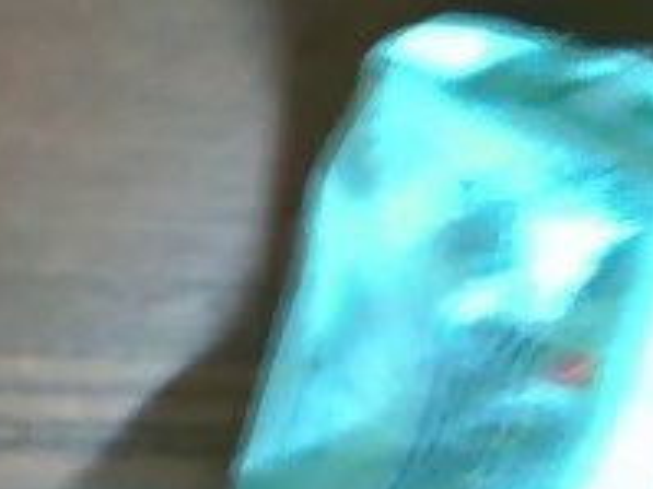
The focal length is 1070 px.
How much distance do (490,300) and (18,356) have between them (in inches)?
2.89

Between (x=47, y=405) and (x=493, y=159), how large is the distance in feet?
0.267

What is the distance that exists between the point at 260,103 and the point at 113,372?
0.049m

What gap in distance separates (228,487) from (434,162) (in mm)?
79

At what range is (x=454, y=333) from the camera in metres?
0.136

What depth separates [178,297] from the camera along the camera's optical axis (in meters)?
0.167

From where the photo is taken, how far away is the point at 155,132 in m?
0.155

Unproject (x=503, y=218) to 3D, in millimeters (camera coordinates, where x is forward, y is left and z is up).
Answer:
(133, -21, 3)

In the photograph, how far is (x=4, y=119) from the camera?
14.7 centimetres

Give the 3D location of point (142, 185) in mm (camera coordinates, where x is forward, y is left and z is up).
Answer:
(158, 28, 9)

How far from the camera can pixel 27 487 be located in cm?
17.1

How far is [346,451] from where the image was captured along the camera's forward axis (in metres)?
0.146

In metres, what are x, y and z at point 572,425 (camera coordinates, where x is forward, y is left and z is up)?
(0.133, -0.030, -0.022)

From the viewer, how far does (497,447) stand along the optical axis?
0.135m

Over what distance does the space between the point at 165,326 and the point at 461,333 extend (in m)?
0.053

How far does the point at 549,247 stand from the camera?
132mm

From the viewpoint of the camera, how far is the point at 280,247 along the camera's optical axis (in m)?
0.171
